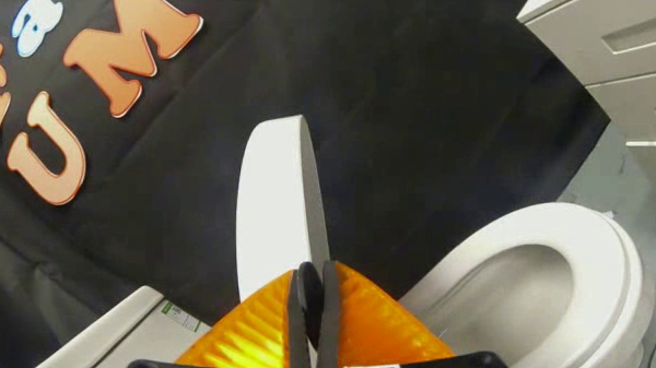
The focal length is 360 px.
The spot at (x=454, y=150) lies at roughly 975 millimeters from the camera.
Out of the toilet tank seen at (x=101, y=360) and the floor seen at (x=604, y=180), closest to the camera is the toilet tank.
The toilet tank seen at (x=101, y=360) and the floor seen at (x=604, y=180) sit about 1131 millimeters from each other.
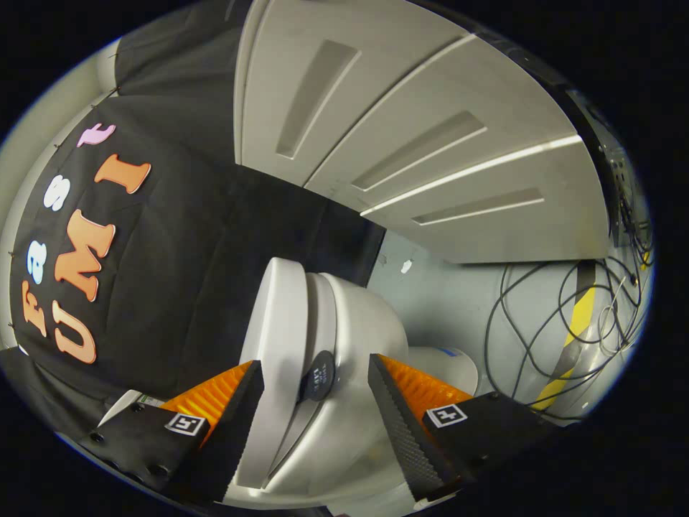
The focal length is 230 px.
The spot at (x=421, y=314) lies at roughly 671 millimeters from the camera.
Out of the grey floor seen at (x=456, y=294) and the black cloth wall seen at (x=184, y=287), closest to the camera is the grey floor.
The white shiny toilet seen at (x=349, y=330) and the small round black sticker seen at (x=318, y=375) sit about 66 millimeters from each other.
